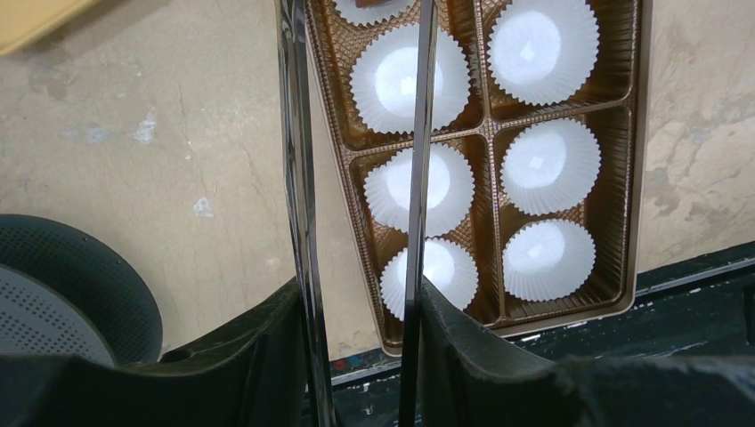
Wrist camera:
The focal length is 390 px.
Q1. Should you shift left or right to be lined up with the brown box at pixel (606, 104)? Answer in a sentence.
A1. In the photo, the brown box at pixel (606, 104) is found to the right of the gripper.

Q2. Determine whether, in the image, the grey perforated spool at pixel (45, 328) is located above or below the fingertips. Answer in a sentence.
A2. The grey perforated spool at pixel (45, 328) appears below the fingertips in the image.

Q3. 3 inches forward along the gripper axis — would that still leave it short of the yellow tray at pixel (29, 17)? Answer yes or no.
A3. yes

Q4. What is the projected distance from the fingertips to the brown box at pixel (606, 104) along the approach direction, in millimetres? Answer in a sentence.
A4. In the gripper's forward direction, the gap from the tips to the brown box at pixel (606, 104) measures 138 millimetres.

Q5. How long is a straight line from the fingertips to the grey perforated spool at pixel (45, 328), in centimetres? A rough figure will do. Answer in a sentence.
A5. The grey perforated spool at pixel (45, 328) lies roughly 26 centimetres from the fingertips.

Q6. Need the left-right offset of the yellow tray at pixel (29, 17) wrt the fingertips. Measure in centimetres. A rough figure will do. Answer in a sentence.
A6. In the left-right direction, the yellow tray at pixel (29, 17) is displaced from the claw by 21 centimetres left.

